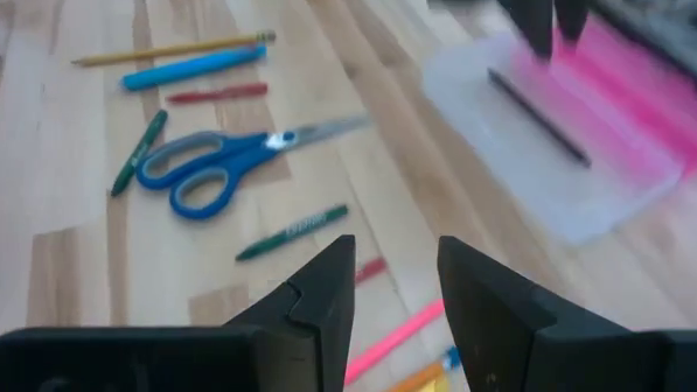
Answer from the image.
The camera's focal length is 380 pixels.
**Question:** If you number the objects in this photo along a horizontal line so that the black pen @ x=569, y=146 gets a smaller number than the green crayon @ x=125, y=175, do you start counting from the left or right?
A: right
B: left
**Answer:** A

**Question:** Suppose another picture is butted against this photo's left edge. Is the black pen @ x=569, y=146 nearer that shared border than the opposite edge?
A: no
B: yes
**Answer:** A

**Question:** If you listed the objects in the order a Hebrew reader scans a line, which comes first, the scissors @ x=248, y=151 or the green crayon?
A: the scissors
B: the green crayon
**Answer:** A

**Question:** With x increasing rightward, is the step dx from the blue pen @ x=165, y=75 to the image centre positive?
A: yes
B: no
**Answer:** A

